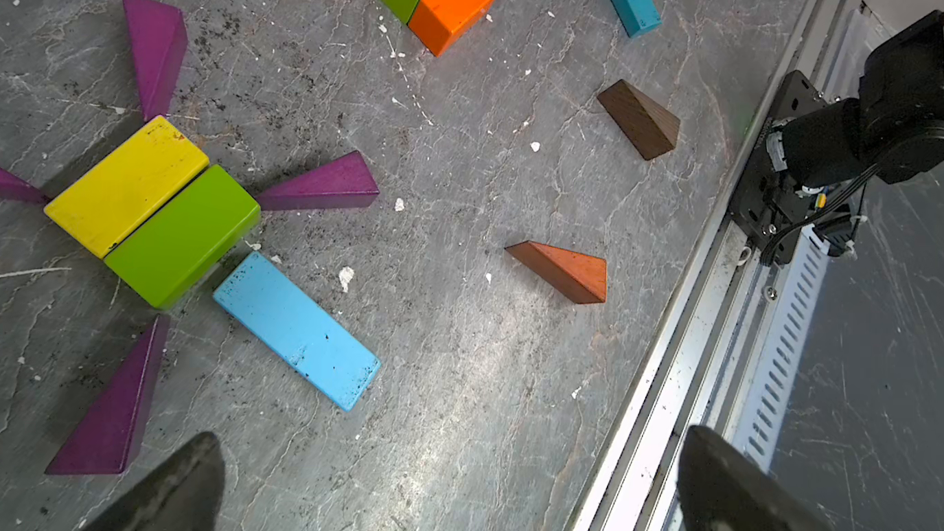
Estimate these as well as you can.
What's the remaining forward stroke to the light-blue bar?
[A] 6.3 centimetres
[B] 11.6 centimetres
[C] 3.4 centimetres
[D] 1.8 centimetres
B
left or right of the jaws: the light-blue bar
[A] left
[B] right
A
